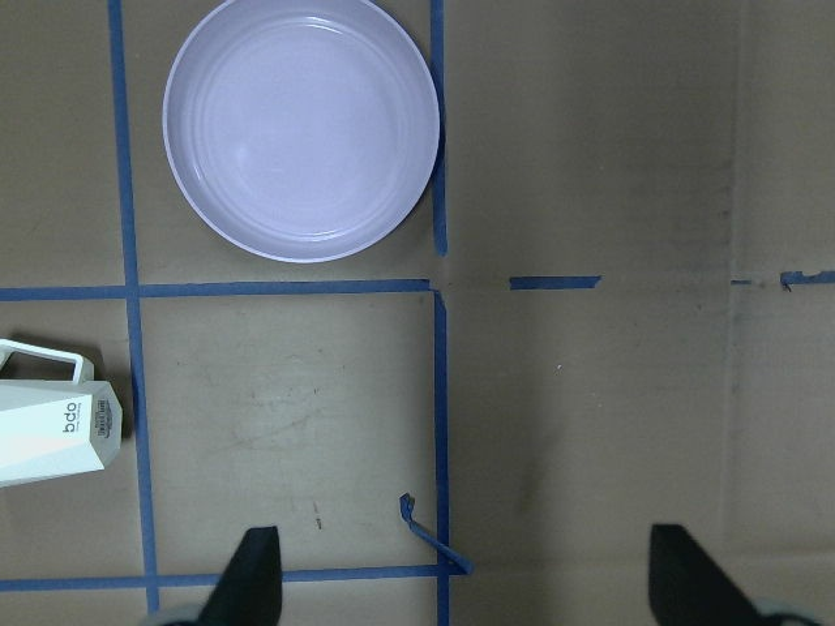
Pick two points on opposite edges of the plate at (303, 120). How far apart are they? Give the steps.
Real size ≈ 20.1 cm
Edges: (163, 131), (439, 131)
Size in pixels = 439 - 163 = 276 px
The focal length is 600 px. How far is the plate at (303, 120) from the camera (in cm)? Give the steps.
Distance from the camera = focal length * real size / size in pixels = 600 * 20.1 / 276 = 43.7 cm
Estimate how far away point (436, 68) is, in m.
0.463
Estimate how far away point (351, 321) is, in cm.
48.1
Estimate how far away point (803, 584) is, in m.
0.523
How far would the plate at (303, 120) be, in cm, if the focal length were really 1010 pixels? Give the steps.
Distance from the camera = focal length * real size / size in pixels = 1010 * 20.1 / 276 = 73.6 cm
